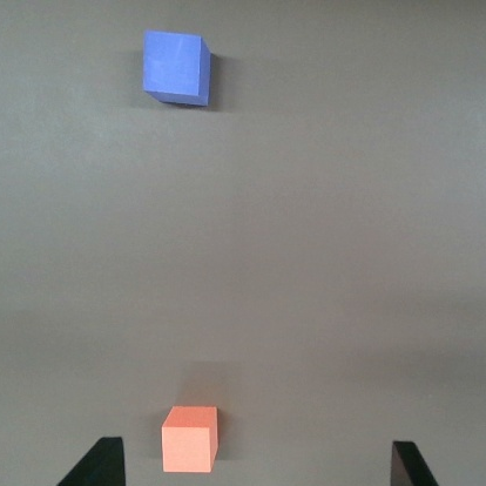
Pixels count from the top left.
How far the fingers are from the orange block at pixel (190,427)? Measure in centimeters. 43.4 cm
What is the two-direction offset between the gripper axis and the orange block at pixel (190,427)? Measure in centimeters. left: 11.1 cm, down: 16.6 cm
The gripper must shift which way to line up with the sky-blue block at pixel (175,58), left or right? left
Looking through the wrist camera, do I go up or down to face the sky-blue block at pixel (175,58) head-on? up
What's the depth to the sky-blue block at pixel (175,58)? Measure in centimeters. 47.2 cm
